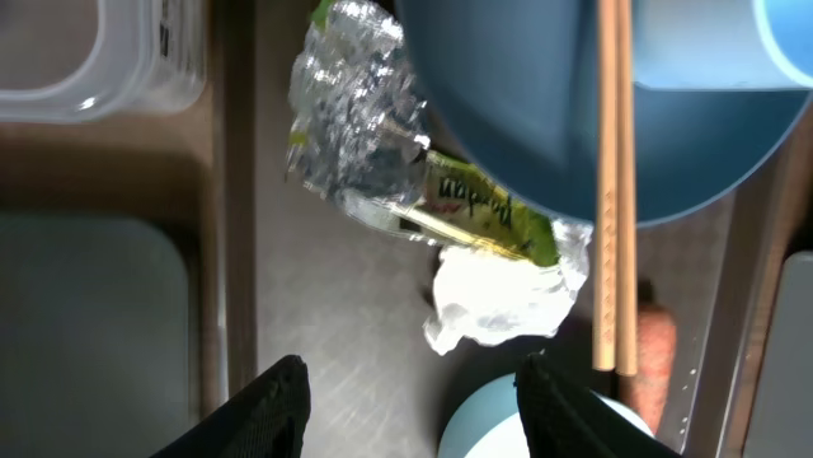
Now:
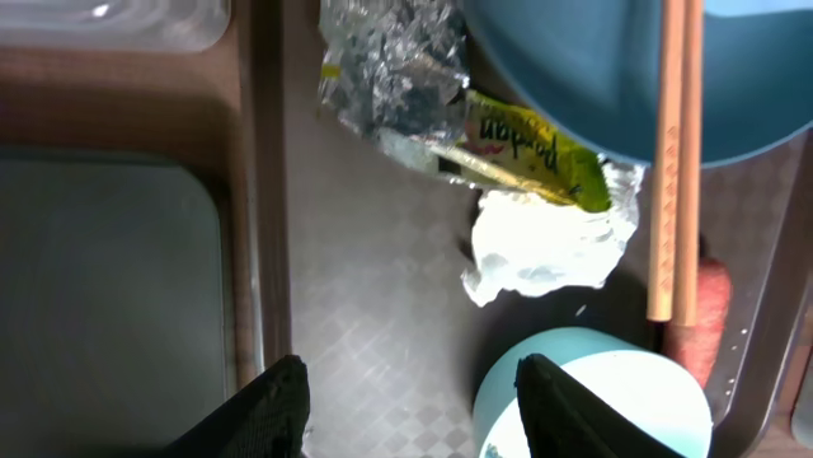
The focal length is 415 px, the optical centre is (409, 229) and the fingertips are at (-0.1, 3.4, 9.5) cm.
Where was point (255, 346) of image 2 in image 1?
[220, 392]
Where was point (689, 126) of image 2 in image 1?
[624, 190]
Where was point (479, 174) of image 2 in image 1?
[436, 233]
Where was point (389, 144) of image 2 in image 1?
[353, 204]
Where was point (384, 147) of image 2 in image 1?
[348, 207]
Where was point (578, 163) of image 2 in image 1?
[531, 219]
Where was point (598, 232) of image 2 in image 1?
[551, 283]
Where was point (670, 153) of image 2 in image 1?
[608, 214]
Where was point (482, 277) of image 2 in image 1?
[442, 327]
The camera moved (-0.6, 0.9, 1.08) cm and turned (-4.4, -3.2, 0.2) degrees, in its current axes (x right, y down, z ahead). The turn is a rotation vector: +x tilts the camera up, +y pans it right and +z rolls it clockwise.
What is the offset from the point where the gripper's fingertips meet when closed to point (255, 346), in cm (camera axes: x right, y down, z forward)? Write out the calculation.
In image 1: (220, 392)
Lens distortion: small
Corrected for the turn = (220, 392) rotated by (4.4, 3.2, -0.2) degrees = (252, 354)
Parallax in y = 354 − 346 = 8 px, too small to triangulate
Depth by eye ≈ 19.9 cm
Right of the camera = (x − centre x) × depth ÷ focal length = (255 − 409) × 19.9 ÷ 415 = -7.4 cm
Down from the camera = (y − centre y) × depth ÷ focal length = (346 − 229) × 19.9 ÷ 415 = 5.6 cm
From the fingertips = (right, down, depth) − fingertips = (-7.4, 5.6, 19.9) − (-0.1, 3.4, 9.5) = (-7.3, 2.2, 10.4) cm
Is that point where the fingertips would close? no
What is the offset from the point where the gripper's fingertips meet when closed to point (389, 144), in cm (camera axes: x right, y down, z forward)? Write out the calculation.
In image 1: (353, 204)
Lens distortion: small
Corrected for the turn = (353, 204) rotated by (4.4, 3.2, -0.2) degrees = (376, 172)
Parallax in y = 172 − 144 = 28 px
Pixels from centre = 172 − 229 = -57 px
Depth = (focal length × move down − pixels from centre × move ahead) ÷ parallax = (415 × 0.9 − (-57) × 1.08) ÷ 28 = (373.5 − (-61.56)) ÷ 28 = 435.06 ÷ 28 = 15.5 cm
Right of the camera = (x − centre x) × depth ÷ focal length = (389 − 409) × 15.5 ÷ 415 = -0.7 cm
Down from the camera = (y − centre y) × depth ÷ focal length = (144 − 229) × 15.5 ÷ 415 = -3.2 cm
From the fingertips = (right, down, depth) − fingertips = (-0.7, -3.2, 15.5) − (-0.1, 3.4, 9.5) = (-0.6, -6.6, 6.0) cm
Is that point where the fingertips would close? no
